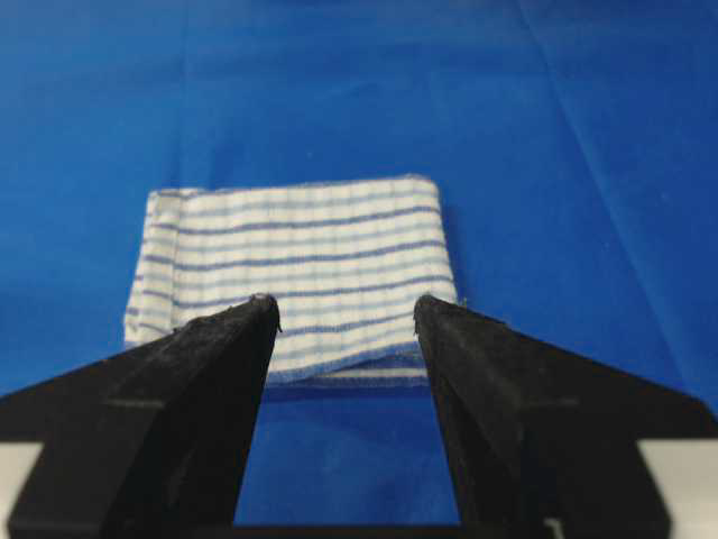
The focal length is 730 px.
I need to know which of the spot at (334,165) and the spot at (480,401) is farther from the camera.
spot at (334,165)

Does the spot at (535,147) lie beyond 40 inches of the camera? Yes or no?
no

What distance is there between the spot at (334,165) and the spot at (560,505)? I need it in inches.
17.1

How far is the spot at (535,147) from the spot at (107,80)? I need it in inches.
12.7

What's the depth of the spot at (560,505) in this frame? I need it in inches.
3.1

